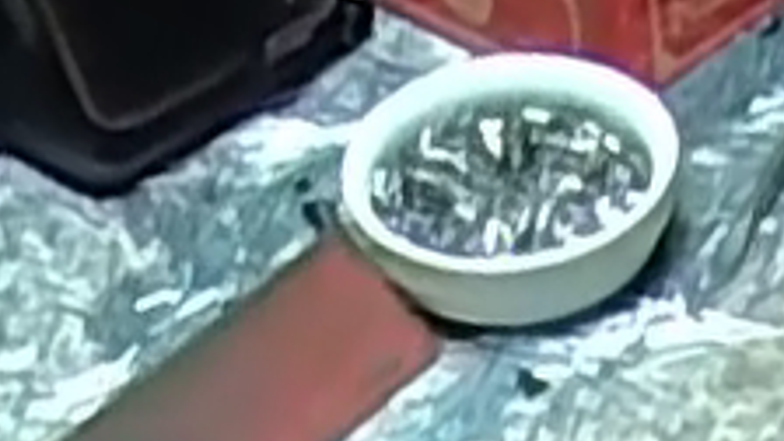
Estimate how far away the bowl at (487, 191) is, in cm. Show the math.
Opposite edges: (336, 191), (677, 191)
Physical size ≈ 7.5 cm
Size in pixels = 677 - 336 = 341 px
Focal length ≈ 2160 px
Depth = focal length * physical size / size in pixels = 2160 * 7.5 / 341 = 47.5 cm
